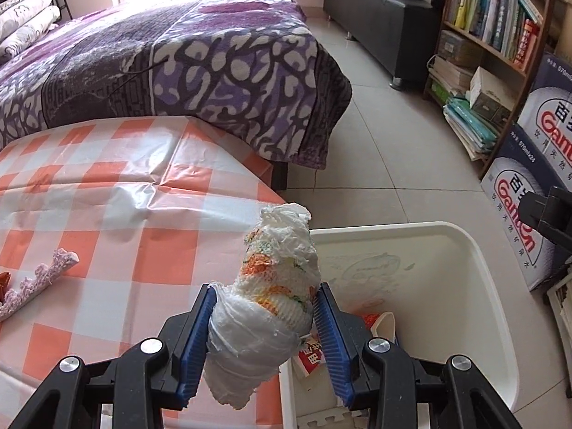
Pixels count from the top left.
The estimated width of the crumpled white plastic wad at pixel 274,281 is 3.6 cm.
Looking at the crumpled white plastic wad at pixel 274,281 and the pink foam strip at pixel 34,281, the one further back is the pink foam strip.
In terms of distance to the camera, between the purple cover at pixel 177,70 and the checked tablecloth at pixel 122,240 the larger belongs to the purple cover.
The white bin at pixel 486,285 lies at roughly 21.8 cm from the camera.
